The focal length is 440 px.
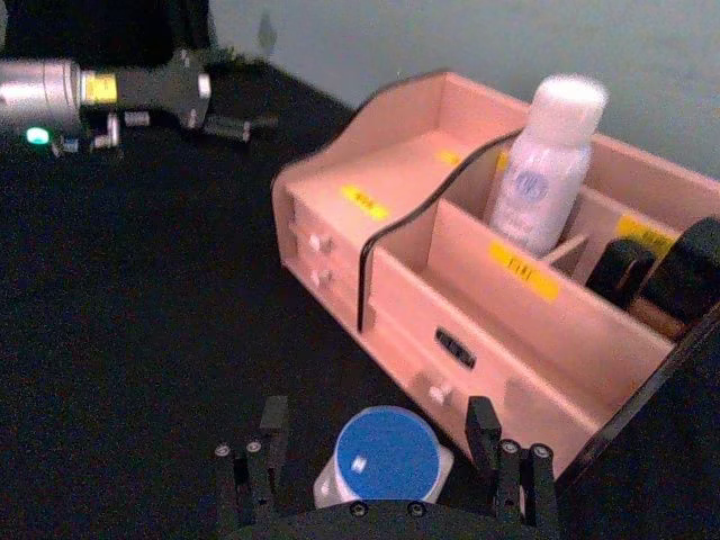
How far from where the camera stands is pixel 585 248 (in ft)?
0.962

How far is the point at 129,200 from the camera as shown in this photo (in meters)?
0.474

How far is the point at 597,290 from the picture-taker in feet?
0.854

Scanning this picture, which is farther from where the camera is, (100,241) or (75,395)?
(100,241)

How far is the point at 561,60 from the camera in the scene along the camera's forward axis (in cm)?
40.2

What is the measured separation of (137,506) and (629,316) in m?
0.300

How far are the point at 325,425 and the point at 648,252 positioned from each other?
0.219m

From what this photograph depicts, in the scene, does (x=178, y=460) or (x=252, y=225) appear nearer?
(x=178, y=460)

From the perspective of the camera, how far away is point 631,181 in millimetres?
303

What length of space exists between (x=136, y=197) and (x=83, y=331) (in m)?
0.188

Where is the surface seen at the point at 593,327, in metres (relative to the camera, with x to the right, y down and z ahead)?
(0.130, 0.032, 0.241)

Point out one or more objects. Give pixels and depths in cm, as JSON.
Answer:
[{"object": "blue-lidded white jar", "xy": [383, 459], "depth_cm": 22.2}]

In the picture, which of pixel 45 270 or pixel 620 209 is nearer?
pixel 620 209

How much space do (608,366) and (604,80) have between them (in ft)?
0.881

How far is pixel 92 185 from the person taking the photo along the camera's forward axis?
0.494 metres

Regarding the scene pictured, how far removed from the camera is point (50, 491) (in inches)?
10.16

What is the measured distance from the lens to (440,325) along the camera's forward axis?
26.2 centimetres

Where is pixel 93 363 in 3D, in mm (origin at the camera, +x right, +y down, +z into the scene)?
(-193, 69, 322)
